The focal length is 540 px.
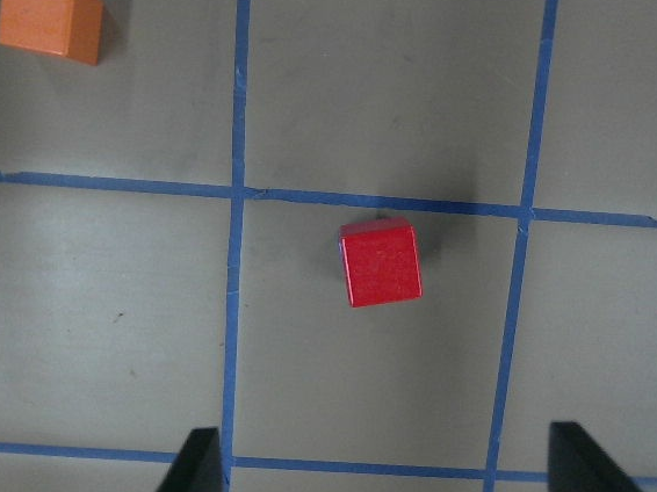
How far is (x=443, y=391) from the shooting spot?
0.471m

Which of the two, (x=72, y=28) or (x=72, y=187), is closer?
(x=72, y=28)

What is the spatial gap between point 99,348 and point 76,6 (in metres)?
0.269

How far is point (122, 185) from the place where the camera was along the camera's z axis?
440mm

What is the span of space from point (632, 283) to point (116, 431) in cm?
46.3

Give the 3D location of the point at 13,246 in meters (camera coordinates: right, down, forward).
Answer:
(-0.259, 0.000, 0.449)

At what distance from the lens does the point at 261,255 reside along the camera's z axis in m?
0.450

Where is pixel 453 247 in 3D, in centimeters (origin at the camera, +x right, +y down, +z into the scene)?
(10.4, 0.1, 44.8)

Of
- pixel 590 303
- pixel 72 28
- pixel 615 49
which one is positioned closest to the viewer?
pixel 72 28

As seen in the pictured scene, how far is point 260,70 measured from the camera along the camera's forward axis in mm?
423

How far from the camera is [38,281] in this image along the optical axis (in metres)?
0.454

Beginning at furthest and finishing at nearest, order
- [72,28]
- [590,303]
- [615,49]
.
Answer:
1. [590,303]
2. [615,49]
3. [72,28]

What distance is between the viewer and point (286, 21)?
1.366ft

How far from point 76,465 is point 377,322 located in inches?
11.71

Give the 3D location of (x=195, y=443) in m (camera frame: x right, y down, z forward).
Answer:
(-0.033, 0.049, 0.136)

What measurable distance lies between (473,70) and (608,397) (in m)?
0.308

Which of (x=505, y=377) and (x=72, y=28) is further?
(x=505, y=377)

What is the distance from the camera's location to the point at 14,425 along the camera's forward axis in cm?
47.7

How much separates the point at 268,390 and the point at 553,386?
0.817ft

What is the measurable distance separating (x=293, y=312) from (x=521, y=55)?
278 millimetres

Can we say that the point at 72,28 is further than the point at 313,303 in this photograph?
No

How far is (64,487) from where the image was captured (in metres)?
0.488

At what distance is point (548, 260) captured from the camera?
450 millimetres
